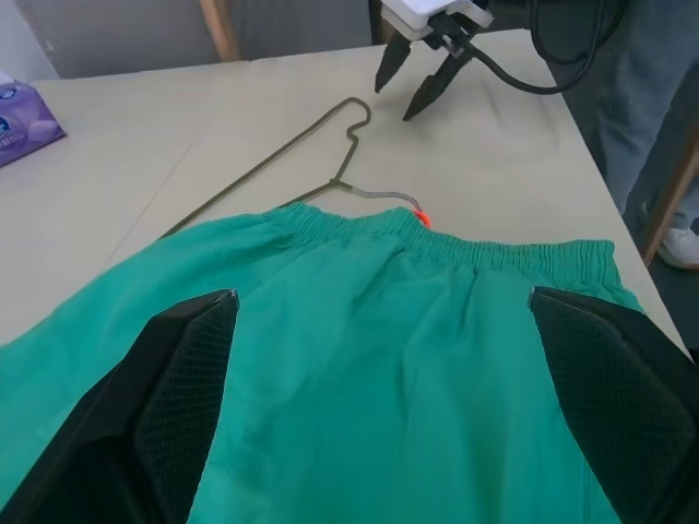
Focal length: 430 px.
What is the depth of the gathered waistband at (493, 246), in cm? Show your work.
Real size ≈ 22.3 cm
Edge pixels: (272, 211), (615, 266)
Apparent size = √((615 − 272)² + (266 − 211)²) = 347 px
Distance from the camera = focal length × real size ÷ apparent size = 430 × 22.3 ÷ 347 = 27.6 cm
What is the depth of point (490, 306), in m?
0.240
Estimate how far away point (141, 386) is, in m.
0.063
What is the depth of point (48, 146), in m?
0.529
